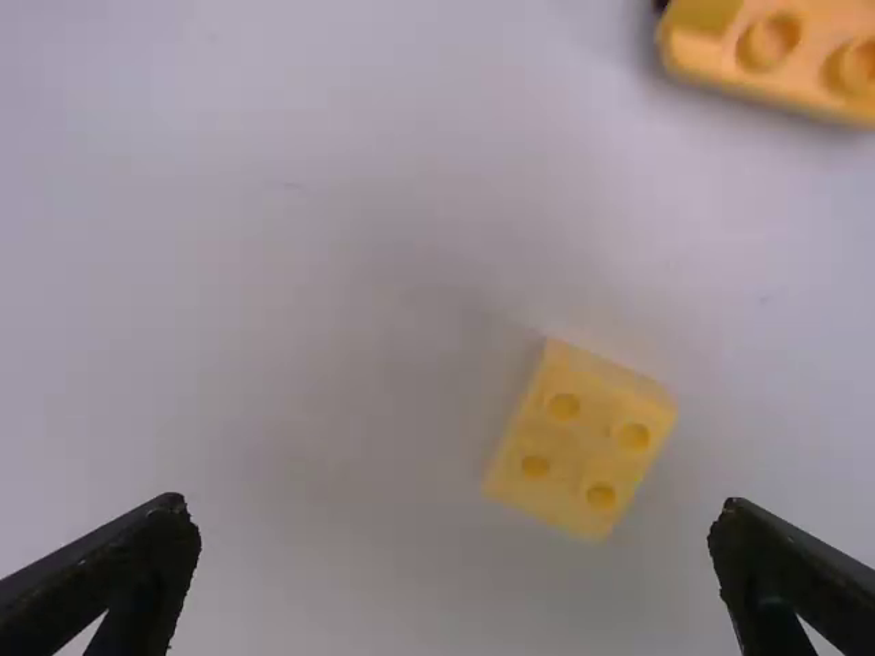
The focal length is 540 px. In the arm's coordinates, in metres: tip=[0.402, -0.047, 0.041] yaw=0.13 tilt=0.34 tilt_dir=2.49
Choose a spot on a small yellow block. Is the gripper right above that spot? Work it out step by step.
Small yellow block: pixel (591, 424)
Going straight down, the gripper lands at: (507, 398)
Gap right in the image ≈ 0.024 m
Gap up in the image ≈ 0.001 m
Image right, in the arm's axes = (cos(yaw), sin(yaw)) = (cos(0.13), sin(0.13)) = (0.992, 0.130)
Image up, in the arm's axes = (-sin(yaw), cos(yaw)) = (-0.130, 0.992)
Move = gap right × image right + gap up × image up = 0.024 × (0.992, 0.130) + 0.001 × (-0.130, 0.992) = (0.024, 0.004) m
New position = tip + move = (0.402, -0.047) + (0.024, 0.004) = (0.426, -0.043) m
Distance to move = √(0.024² + 0.004²) = 0.024 m
Lined up (within 0.02 m)? 0.024 ≥ 0.02, so no
